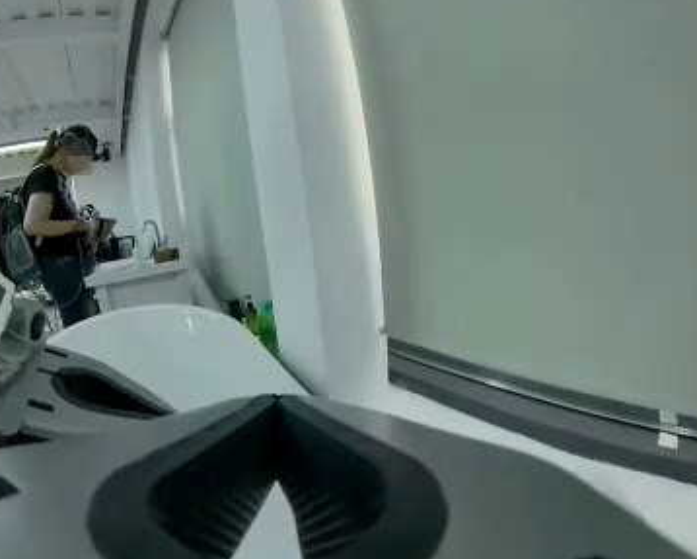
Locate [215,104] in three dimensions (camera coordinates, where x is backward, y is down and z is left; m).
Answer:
(-1.058, -0.768, 0.560)

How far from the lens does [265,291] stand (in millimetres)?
1091

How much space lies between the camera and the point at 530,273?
43.8cm

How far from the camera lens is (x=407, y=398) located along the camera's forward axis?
750mm

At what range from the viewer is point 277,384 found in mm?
610

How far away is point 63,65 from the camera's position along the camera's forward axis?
1.39m

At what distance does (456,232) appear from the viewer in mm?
516

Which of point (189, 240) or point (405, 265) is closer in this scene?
point (405, 265)

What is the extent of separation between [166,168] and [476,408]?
2.01 metres

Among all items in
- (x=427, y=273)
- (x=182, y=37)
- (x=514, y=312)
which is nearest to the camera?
(x=514, y=312)

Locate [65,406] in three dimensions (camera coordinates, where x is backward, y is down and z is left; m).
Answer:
(-0.103, 0.071, 0.138)

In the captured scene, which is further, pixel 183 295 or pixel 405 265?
pixel 183 295

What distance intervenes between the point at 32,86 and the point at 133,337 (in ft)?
10.02

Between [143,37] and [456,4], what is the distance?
2274 millimetres

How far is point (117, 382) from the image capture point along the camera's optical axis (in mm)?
150

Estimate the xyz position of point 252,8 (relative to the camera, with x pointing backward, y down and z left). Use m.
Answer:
(-0.495, -0.632, 0.196)

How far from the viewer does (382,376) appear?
74.7cm

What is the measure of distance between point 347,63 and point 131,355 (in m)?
0.99

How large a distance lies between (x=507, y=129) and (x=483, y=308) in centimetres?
29.0

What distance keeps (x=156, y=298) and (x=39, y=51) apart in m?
2.41

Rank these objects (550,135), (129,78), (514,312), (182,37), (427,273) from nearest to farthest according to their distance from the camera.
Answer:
(550,135), (514,312), (427,273), (182,37), (129,78)

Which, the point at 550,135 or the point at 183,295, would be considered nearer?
the point at 550,135

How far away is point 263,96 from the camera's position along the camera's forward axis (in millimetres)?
550
